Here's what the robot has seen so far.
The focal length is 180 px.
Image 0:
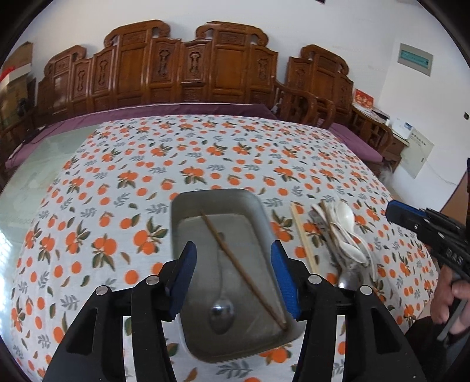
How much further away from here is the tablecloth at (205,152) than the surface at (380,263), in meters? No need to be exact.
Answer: 0.17 m
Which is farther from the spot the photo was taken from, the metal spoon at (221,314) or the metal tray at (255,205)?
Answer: The metal tray
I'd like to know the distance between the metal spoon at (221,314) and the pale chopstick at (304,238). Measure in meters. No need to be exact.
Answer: 0.18 m
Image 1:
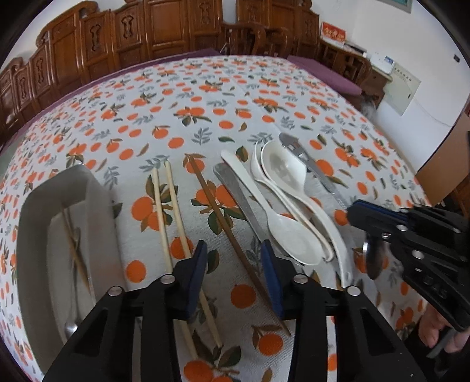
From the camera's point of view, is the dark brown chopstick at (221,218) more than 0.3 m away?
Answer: No
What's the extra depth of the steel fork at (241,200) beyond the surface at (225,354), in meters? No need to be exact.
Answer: 0.07 m
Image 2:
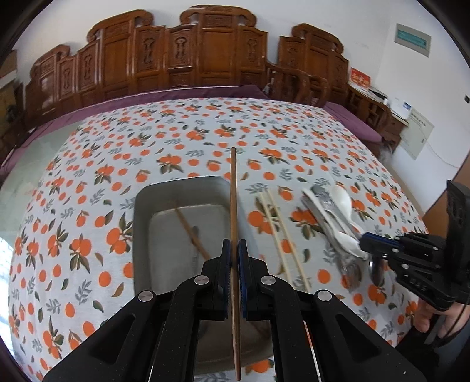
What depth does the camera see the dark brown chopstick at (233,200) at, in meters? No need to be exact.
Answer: 0.15 m
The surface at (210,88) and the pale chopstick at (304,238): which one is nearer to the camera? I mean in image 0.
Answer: The pale chopstick at (304,238)
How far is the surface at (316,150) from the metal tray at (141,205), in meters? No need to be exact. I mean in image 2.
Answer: 0.40 m
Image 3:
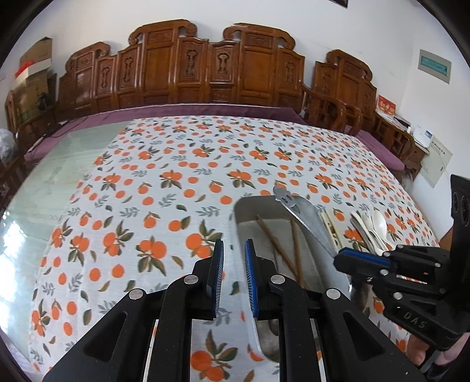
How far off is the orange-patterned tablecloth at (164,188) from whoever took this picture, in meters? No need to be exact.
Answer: 0.32 m
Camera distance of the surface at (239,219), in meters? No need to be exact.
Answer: 0.27 m
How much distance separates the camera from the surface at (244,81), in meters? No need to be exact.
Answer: 1.06 m
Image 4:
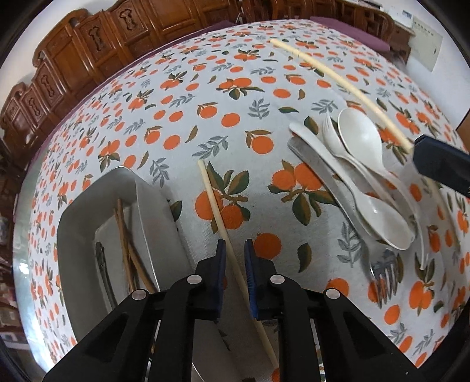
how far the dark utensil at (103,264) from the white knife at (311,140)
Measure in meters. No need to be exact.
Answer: 0.25 m
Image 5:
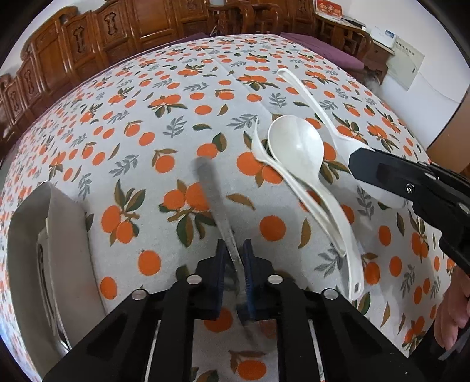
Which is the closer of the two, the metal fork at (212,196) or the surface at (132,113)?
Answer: The metal fork at (212,196)
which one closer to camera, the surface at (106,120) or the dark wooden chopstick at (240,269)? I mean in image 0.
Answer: The dark wooden chopstick at (240,269)
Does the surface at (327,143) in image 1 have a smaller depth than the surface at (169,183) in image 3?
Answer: Yes
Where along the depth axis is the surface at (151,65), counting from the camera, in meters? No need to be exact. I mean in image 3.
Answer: 0.92 m
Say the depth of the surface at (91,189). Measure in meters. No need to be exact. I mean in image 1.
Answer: 0.12 m
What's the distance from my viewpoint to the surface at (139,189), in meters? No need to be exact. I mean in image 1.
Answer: 0.18 m
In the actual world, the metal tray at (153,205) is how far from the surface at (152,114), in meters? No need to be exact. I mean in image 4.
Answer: 0.17 m
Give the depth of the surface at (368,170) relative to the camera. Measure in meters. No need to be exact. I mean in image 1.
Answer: 0.23 m
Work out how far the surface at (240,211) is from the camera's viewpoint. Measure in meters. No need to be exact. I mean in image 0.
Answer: 0.29 m
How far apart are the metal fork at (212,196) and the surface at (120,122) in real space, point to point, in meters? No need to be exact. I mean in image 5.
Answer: 0.19 m
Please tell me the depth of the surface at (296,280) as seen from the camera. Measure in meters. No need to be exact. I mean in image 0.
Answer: 0.07 m
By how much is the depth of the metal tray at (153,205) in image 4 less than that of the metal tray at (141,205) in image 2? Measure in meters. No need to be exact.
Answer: 0.08 m
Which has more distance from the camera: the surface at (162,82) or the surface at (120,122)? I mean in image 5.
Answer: The surface at (162,82)
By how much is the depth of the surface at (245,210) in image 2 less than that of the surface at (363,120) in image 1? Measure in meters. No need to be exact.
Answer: 0.06 m
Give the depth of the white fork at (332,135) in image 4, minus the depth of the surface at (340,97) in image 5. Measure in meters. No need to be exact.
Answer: -0.09 m
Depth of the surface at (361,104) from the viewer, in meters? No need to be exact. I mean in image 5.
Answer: 0.23 m
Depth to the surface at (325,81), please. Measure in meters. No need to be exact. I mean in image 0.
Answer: 1.15 m
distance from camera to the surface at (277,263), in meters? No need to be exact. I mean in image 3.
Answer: 0.24 m
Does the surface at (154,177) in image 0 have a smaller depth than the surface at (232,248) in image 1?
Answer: No
